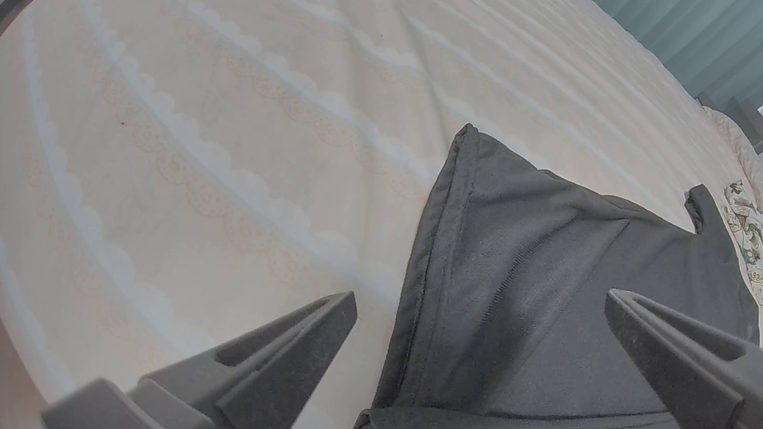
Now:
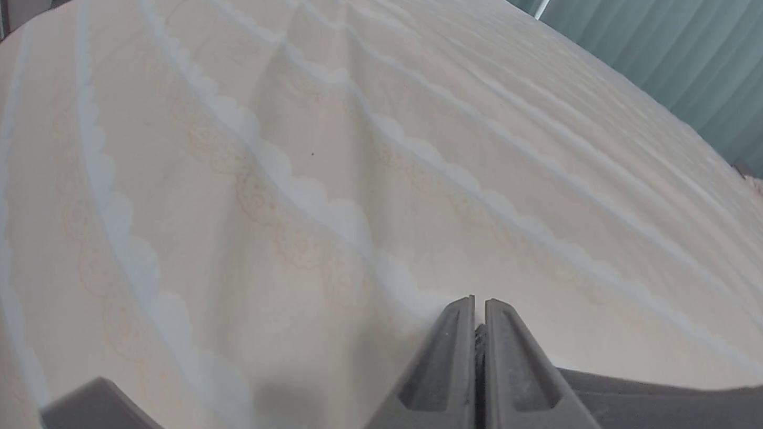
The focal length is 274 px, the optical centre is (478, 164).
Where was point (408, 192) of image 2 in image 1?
[435, 57]
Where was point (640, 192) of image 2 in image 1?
[583, 83]
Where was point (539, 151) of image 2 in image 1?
[510, 47]
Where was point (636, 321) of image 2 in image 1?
[566, 142]
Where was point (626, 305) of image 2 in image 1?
[560, 133]
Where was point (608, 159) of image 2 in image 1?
[561, 60]
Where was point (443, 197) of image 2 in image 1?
[454, 61]
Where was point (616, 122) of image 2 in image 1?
[575, 38]
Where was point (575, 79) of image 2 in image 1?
[545, 2]
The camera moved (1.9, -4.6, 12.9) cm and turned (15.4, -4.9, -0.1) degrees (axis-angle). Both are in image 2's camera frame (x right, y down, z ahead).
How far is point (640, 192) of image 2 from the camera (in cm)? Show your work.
In image 1: (583, 83)
Lens distortion: too large to triangulate
Estimated depth ≈ 26.9 cm
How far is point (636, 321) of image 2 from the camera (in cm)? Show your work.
In image 1: (566, 142)
Lens distortion: too large to triangulate
Estimated depth ≈ 14.2 cm
